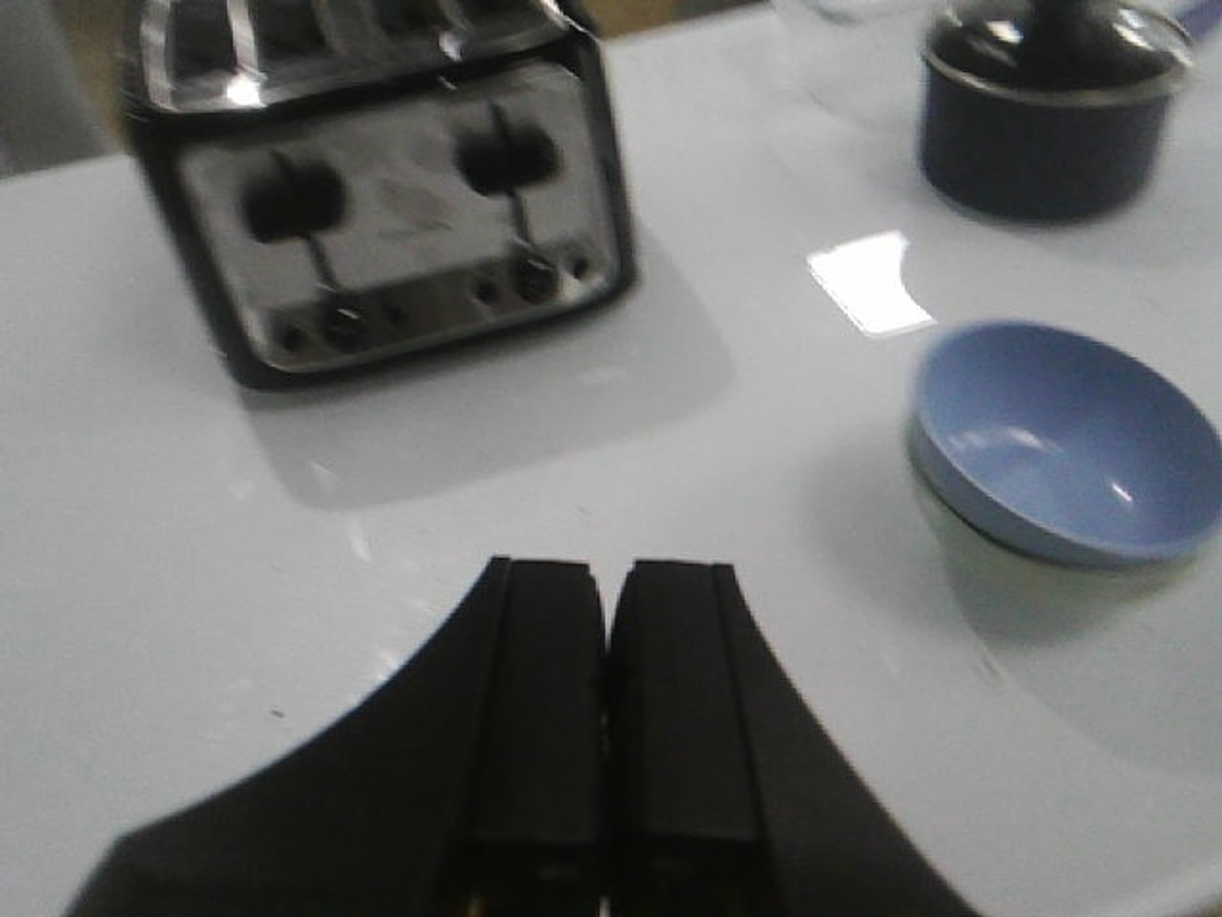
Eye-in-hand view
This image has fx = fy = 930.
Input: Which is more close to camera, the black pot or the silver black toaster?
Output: The silver black toaster.
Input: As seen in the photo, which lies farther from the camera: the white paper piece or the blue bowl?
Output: The white paper piece.
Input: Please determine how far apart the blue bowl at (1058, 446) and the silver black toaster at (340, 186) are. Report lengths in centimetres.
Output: Roughly 38.7 cm.
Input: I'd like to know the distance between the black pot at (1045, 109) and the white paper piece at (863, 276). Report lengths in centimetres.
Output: Roughly 14.7 cm.
